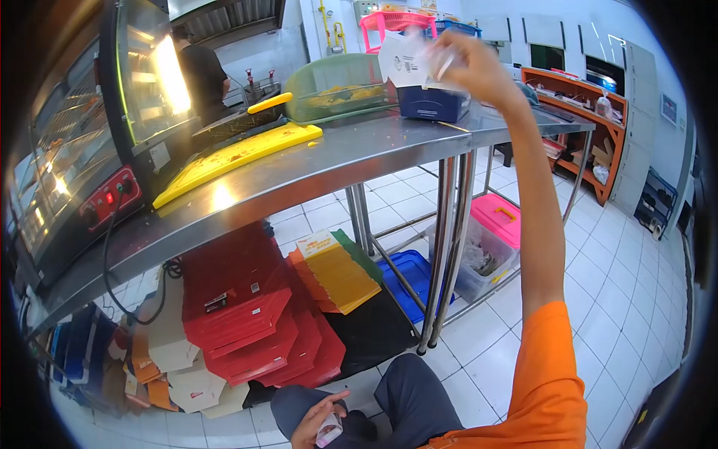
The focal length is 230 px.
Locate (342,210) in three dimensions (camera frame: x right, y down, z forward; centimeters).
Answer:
(-12.0, -15.6, 182.7)

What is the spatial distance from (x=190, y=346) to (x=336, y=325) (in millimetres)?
559

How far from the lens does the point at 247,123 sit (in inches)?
19.09

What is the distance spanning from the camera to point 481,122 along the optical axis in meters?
0.357

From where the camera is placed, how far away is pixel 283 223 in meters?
1.741

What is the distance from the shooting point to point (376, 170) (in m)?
0.272

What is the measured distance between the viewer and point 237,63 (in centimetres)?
174.0

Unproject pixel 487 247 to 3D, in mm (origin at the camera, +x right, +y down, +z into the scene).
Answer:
(662, 88, 1035)

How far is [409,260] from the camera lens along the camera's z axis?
4.124ft

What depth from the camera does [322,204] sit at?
186.5cm

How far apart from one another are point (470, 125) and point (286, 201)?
358 mm

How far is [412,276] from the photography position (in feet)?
3.967

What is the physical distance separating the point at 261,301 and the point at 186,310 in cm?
21.7

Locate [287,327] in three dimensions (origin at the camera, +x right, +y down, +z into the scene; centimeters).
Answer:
(-17.2, 23.7, 50.4)

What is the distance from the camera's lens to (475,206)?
3.712ft
